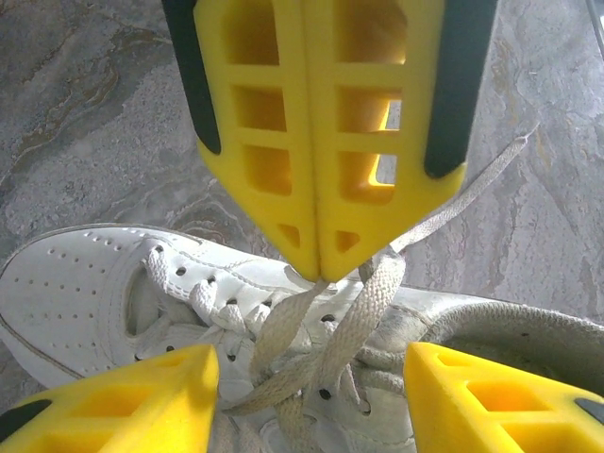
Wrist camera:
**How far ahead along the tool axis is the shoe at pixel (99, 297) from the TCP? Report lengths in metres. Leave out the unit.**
0.052

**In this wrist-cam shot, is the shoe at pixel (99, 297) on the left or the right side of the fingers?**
left

